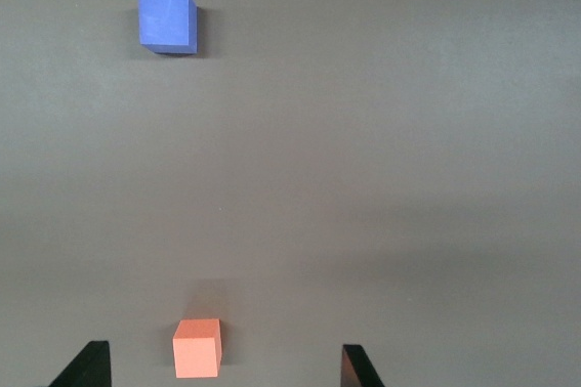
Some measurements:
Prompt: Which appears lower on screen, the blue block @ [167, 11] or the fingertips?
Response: the fingertips

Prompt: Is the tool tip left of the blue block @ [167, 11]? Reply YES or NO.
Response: NO

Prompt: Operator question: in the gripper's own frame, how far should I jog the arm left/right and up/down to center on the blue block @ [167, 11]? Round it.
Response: left by 0.09 metres / up by 0.26 metres

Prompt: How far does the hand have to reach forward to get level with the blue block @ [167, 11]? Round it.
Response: around 0.34 metres

